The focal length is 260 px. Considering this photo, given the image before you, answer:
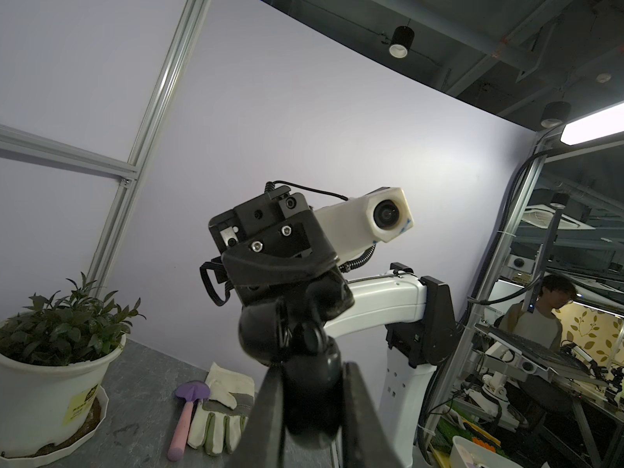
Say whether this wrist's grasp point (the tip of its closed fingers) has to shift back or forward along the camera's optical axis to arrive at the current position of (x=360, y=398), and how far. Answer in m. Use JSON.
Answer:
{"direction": "back", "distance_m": 0.020}

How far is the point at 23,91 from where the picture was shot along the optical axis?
395 mm

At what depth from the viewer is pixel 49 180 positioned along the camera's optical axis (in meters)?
0.499

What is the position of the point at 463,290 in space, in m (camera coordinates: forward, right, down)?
(0.790, 0.448, 0.156)

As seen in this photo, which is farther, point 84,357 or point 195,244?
point 195,244

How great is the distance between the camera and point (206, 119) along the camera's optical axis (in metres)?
0.723

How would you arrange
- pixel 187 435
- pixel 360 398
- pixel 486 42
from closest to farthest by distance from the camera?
1. pixel 360 398
2. pixel 187 435
3. pixel 486 42

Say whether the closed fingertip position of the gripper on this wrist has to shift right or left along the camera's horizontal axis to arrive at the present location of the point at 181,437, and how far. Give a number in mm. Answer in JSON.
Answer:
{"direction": "left", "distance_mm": 230}

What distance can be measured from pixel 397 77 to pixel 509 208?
0.467 m

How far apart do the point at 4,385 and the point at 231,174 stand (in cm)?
55.5

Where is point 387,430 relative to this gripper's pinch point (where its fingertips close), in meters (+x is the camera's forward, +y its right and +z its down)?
(0.301, 0.114, 0.225)

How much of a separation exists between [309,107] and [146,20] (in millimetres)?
415

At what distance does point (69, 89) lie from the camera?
462 mm

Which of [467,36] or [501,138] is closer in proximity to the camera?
[501,138]

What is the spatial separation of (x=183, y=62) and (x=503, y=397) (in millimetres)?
1688

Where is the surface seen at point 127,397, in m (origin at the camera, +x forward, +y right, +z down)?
(0.515, -0.367, 0.304)

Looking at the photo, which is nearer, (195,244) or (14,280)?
(14,280)

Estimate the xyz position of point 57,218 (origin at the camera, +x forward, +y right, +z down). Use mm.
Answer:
(545, -543, -32)

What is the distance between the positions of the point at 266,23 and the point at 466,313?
0.951m

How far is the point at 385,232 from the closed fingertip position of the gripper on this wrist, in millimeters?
109

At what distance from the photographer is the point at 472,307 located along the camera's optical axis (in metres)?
0.742

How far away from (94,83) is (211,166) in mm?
287

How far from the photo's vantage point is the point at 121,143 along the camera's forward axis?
0.637m

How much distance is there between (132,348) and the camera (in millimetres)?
642

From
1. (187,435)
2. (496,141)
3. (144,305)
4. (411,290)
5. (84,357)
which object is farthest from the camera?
(496,141)

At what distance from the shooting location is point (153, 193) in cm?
72.2

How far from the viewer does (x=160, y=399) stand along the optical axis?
54.6 cm
